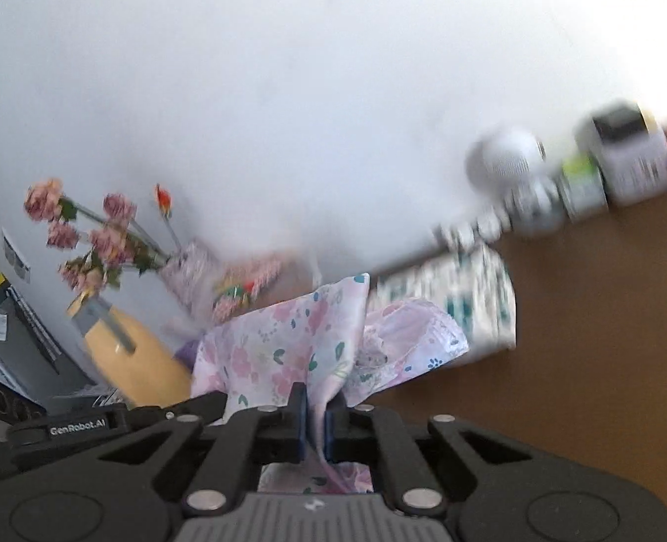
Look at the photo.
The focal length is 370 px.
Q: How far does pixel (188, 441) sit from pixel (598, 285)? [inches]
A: 13.8 in
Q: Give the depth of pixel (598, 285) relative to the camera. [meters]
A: 0.279 m
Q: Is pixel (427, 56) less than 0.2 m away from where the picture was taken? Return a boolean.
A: false
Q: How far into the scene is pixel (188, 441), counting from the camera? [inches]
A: 2.8 in
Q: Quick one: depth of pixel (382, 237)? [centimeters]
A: 62.0 cm
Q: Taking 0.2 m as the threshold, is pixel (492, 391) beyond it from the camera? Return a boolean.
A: true
